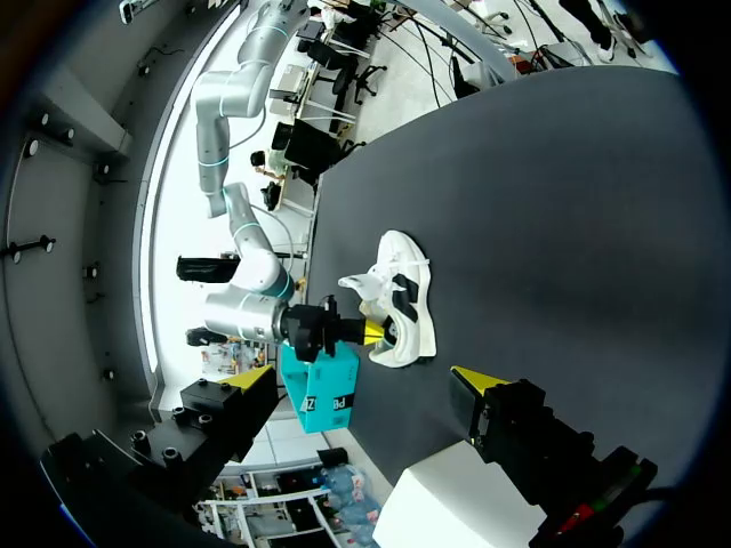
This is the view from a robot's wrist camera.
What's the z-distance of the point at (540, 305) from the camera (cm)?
Roughly 26.9 centimetres.
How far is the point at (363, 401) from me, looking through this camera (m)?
Roughly 0.660 metres.
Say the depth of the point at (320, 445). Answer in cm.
Roughly 276.8 centimetres.
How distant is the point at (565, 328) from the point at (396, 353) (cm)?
Roughly 29.5 centimetres.
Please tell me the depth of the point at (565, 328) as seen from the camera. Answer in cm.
Roughly 23.1 centimetres.
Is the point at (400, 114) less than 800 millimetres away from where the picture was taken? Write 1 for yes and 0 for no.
0
